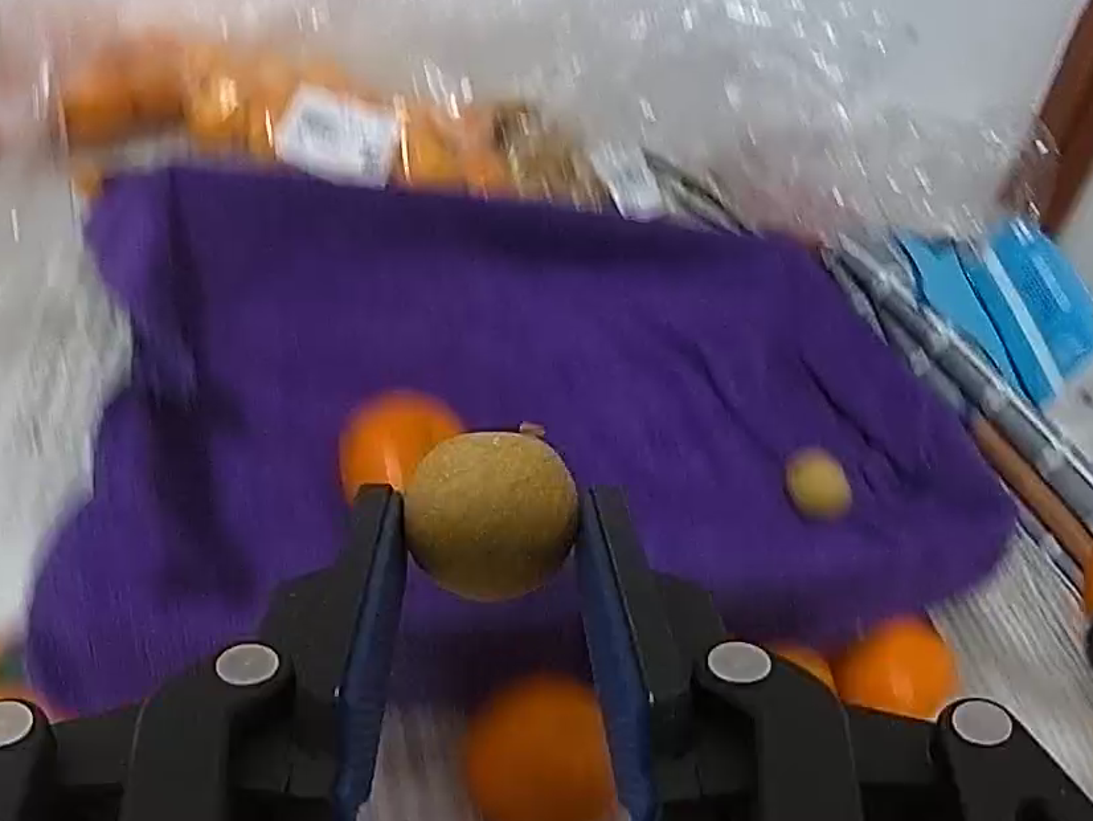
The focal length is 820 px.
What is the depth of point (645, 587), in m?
0.09
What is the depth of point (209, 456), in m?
0.23
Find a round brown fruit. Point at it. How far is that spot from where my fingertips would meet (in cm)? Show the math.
Where the fingertips would meet: at (485, 514), depth ≈ 13.1 cm
Round brown fruit: at (492, 513), depth ≈ 11.0 cm
Ahead = object depth − fingertip depth = 11.0 − 13.1 = -2.1 cm
Right of the fingertips ≈ 0.1 cm
Down from the fingertips ≈ -0.6 cm
Straight-line distance = √(ahead² + right² + down²) = √((-2.1)² + 0.1² + (-0.6)²) = 2.2 cm
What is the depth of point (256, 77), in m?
0.40
